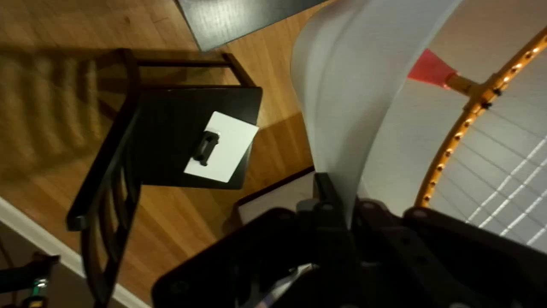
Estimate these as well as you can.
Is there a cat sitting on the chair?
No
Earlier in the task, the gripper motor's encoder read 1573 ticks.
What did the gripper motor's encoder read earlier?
1573 ticks
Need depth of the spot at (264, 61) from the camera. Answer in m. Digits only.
1.6
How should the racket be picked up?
Grip it firmly by its frame or handle and avoid pressing on the strings.
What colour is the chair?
Black
